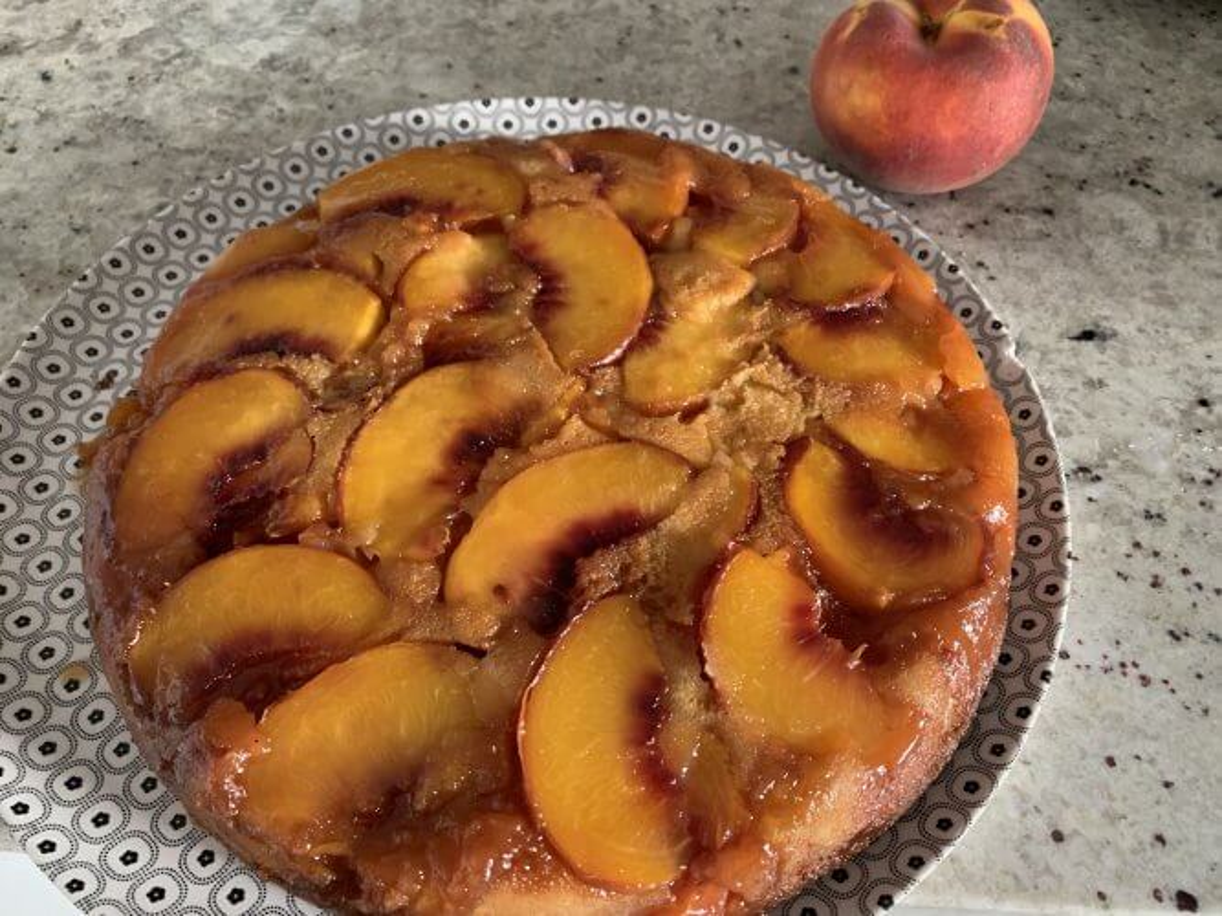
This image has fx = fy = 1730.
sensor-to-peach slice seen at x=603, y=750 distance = 37.4 centimeters
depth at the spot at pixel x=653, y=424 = 43.1 centimeters
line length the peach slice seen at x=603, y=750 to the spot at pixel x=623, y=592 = 4.3 centimeters
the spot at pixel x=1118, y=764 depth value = 45.0 centimeters
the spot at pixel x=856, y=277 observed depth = 46.0 centimeters
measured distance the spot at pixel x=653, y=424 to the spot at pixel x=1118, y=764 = 15.2 centimeters
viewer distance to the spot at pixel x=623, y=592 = 40.3 centimeters
